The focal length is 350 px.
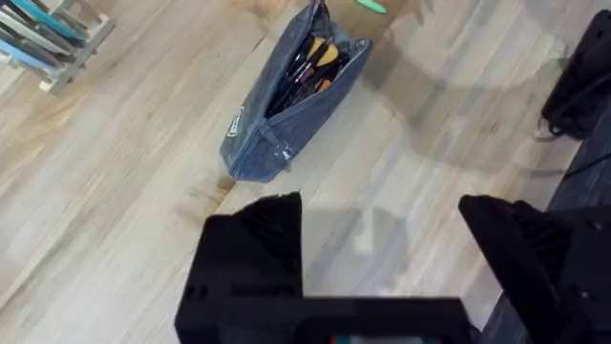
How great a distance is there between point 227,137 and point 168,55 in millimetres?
155

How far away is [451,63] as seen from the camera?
493 mm

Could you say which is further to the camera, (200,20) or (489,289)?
(200,20)

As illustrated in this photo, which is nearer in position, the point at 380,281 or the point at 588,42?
the point at 380,281

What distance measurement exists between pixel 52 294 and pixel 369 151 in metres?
0.43

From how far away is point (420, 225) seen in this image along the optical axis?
0.45 m

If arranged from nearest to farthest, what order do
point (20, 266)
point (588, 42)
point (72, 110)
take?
1. point (20, 266)
2. point (72, 110)
3. point (588, 42)

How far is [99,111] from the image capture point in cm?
45.5

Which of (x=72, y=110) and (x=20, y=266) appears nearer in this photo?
(x=20, y=266)

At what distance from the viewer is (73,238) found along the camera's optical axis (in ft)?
1.40

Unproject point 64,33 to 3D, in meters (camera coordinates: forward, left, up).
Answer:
(0.411, 0.282, 0.167)

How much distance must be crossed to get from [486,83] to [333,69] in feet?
0.73

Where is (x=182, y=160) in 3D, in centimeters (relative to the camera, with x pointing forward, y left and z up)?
(44.9, 15.5, 2.0)

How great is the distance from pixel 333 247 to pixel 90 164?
0.33 metres

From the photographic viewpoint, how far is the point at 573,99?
1.555ft

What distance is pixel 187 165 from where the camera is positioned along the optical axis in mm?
448

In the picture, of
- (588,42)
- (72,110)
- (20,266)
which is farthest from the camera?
(588,42)

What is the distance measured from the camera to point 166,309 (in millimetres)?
416

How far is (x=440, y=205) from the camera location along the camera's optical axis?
1.496 feet

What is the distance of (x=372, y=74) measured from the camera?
48.4cm

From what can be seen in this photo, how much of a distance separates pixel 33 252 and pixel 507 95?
650 millimetres

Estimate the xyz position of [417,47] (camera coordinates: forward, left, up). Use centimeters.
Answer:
(49.5, -16.4, 18.2)

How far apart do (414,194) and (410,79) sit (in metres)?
0.16
